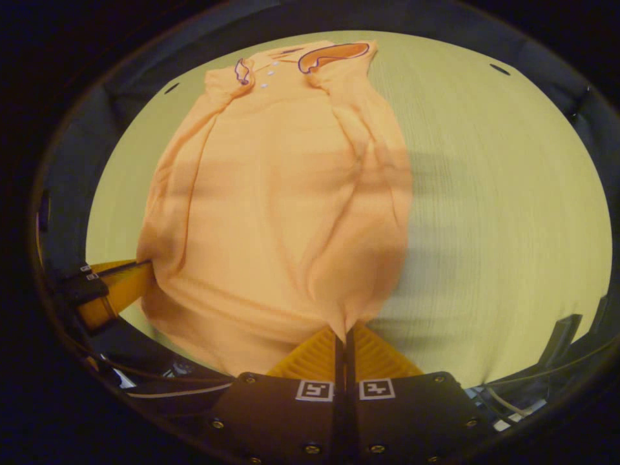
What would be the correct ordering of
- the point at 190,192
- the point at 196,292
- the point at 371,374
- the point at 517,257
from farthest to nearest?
the point at 190,192 > the point at 196,292 > the point at 517,257 > the point at 371,374

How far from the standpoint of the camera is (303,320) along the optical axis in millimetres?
138

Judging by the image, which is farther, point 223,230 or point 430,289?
point 223,230

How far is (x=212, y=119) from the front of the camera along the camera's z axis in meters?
0.206

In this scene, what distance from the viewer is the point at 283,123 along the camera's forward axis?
17.6 cm

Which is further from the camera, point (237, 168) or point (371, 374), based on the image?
point (237, 168)

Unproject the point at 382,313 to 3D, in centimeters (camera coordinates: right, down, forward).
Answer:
(4.9, 6.5, 12.8)

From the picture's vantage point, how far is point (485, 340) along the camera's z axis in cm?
9.9

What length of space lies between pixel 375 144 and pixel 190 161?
0.643ft

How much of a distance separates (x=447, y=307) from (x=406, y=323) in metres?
0.033

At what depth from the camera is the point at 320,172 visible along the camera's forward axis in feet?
0.510

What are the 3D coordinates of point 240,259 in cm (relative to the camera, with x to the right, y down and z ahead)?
(-5.7, 2.4, 16.0)

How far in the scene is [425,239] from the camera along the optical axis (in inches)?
5.03

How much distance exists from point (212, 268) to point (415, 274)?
0.165 metres

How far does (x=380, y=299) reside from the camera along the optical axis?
130 millimetres

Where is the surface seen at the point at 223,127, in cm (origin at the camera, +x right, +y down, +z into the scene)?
(-10.7, -13.8, 19.8)

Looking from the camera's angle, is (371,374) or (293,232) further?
(293,232)

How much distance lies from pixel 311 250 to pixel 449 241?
0.328ft

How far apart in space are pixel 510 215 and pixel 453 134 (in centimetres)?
9.9

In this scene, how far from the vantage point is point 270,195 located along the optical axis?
0.531 ft

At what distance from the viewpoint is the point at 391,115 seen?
0.154 m

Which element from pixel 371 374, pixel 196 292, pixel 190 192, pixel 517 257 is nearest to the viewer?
pixel 371 374

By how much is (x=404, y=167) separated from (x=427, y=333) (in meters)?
0.146
